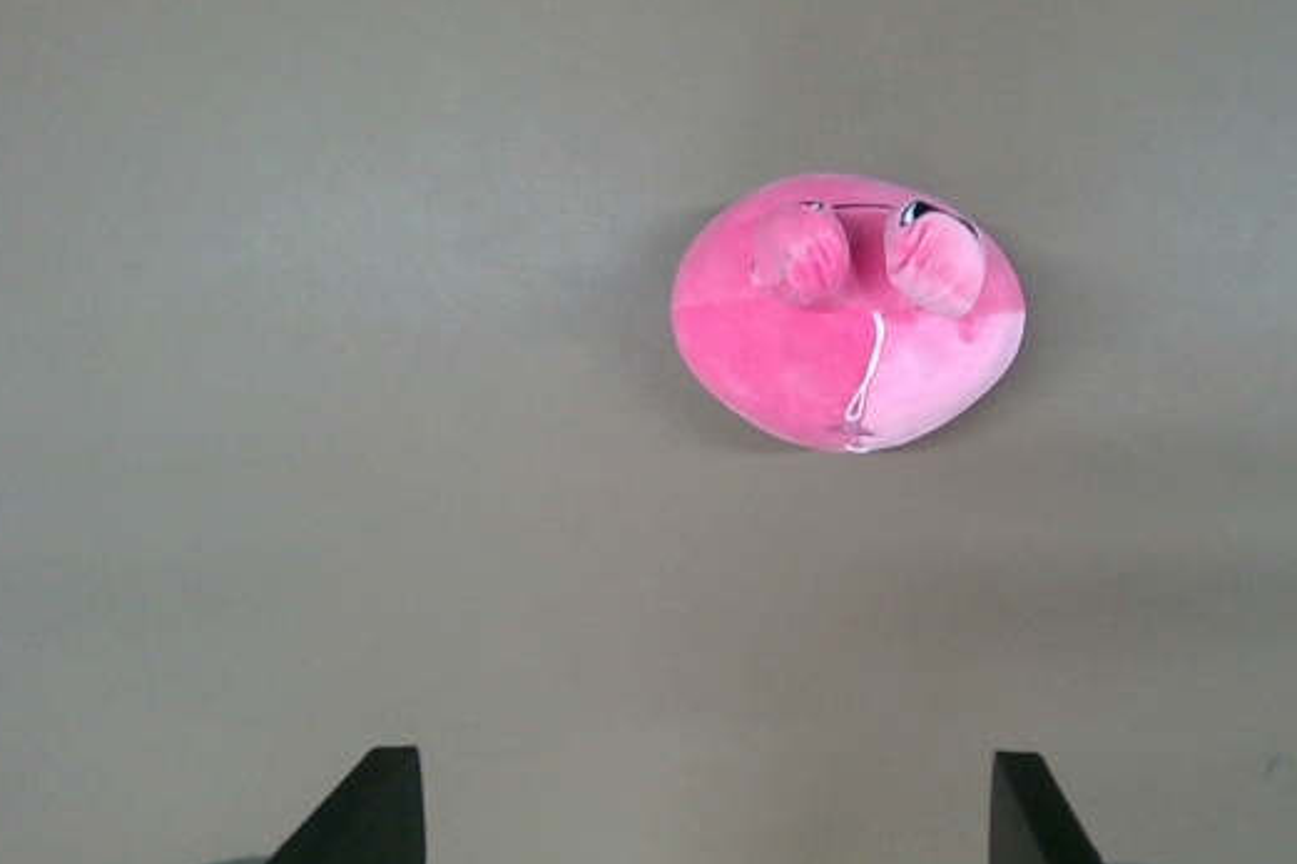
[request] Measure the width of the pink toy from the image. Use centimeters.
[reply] About 18.4 cm.
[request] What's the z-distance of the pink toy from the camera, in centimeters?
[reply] About 46.6 cm.
